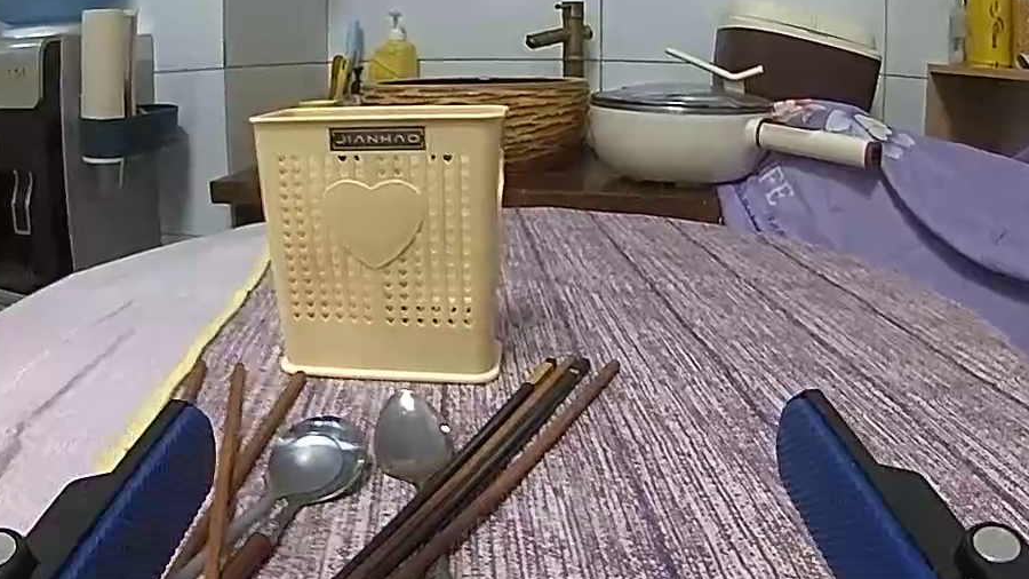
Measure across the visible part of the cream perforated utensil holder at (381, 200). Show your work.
Physical size ≈ 13.3 cm
Edges: (269, 242), (500, 244)
Apparent size = √((500 - 269)² + (244 - 242)²) = 231 px
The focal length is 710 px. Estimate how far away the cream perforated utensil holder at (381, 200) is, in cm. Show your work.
Depth = focal length × physical size / apparent size = 710 × 13.3 / 231 = 40.9 cm
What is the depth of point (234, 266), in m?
0.606
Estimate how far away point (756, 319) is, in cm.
48.0
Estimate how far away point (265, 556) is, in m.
0.236
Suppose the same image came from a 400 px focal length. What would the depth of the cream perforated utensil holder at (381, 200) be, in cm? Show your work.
Depth = focal length × physical size / apparent size = 400 × 13.3 / 231 = 23.0 cm
